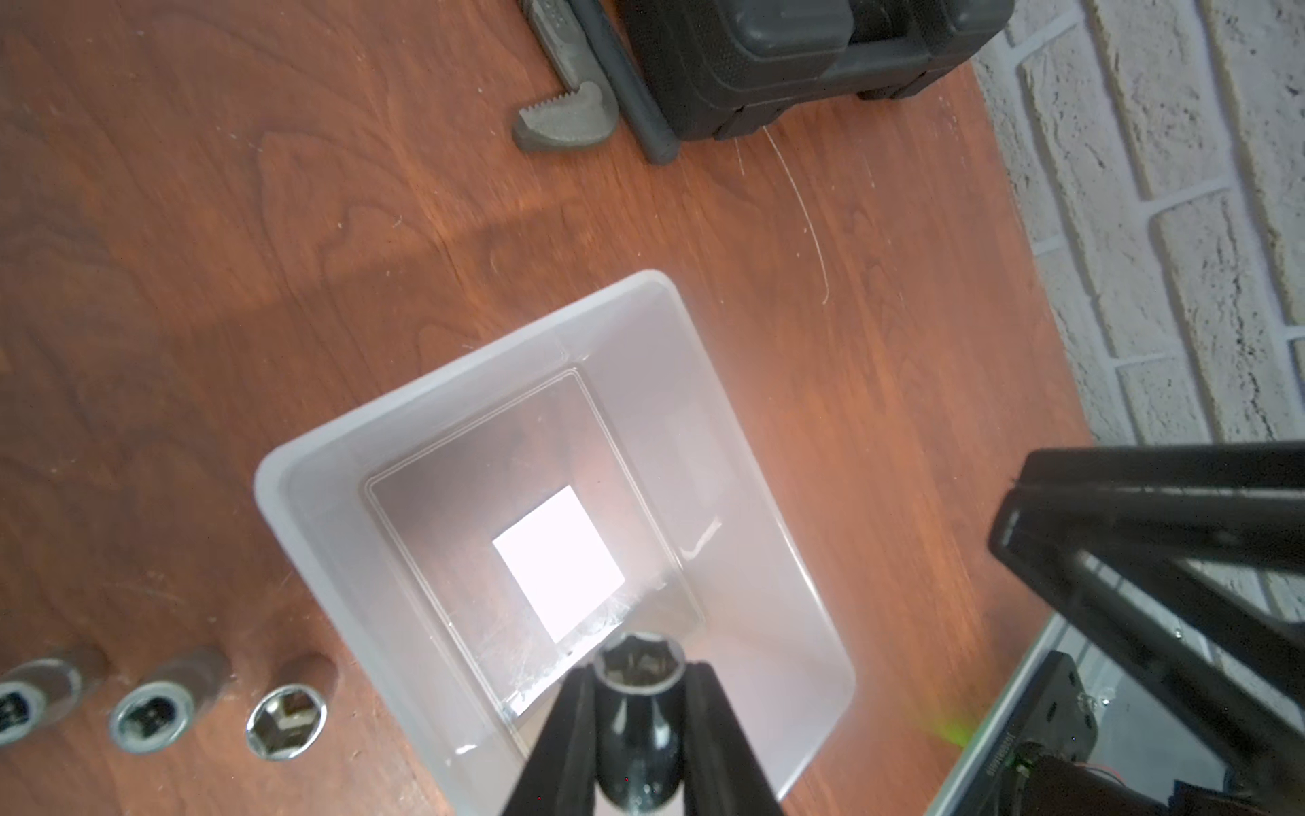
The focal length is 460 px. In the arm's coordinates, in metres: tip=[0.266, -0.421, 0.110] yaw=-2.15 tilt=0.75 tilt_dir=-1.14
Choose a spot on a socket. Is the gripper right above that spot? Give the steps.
Socket: at (638, 712)
Where the gripper would land: (643, 677)
Offset right in the picture ≈ -0.008 m
Offset up in the picture ≈ 0.001 m
Picture right, in the arm's axes = (cos(yaw), sin(yaw)) = (cos(-2.15), sin(-2.15)) = (-0.547, -0.837)
Picture up, in the arm's axes = (-sin(yaw), cos(yaw)) = (0.837, -0.547)
Move = offset right · picture right + offset up · picture up = -0.008 · (-0.547, -0.837) + 0.001 · (0.837, -0.547) = (0.005, 0.006) m
Target = tip + move = (0.266, -0.421) + (0.005, 0.006) = (0.271, -0.415) m
Distance to move = √(0.005² + 0.006²) = 0.008 m
Lined up (within 0.02 m)? 0.008 < 0.02, so yes
